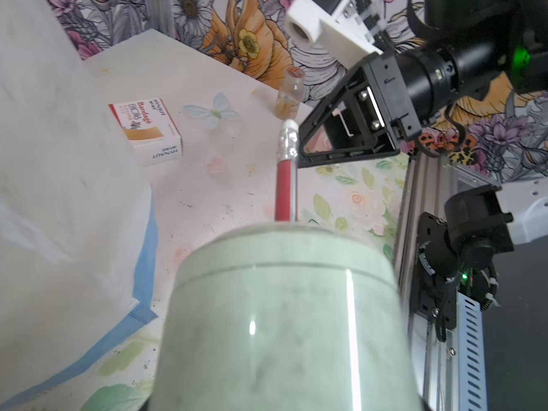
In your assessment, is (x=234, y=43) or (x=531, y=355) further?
(x=234, y=43)

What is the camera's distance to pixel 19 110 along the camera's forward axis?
0.141 metres

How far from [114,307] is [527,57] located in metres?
0.350

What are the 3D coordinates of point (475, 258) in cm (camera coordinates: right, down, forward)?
(27.7, 6.8, 36.9)

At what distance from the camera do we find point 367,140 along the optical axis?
20.2cm

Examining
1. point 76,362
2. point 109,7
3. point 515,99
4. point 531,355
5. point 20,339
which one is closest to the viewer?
point 20,339

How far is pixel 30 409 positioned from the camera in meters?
0.280

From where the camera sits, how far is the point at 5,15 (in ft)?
0.464

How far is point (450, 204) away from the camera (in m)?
0.383

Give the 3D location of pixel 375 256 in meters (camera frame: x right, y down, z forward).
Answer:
(0.025, 0.011, 0.066)

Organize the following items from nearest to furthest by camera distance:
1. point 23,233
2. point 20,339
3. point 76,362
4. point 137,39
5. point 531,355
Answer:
point 23,233, point 20,339, point 76,362, point 531,355, point 137,39

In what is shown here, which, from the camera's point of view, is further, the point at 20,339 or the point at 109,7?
the point at 109,7

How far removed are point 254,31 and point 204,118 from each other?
265 mm

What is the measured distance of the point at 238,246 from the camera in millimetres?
57

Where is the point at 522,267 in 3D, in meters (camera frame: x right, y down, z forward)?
(0.473, 0.111, 0.506)

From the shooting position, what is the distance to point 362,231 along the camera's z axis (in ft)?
1.587

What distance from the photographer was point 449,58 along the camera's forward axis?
0.735 feet

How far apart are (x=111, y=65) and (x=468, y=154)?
81.7 centimetres

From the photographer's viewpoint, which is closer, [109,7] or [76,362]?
[76,362]

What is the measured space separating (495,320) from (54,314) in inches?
22.22

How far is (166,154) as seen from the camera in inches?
18.66

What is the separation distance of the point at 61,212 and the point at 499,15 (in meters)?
0.328

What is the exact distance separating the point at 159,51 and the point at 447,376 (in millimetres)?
812
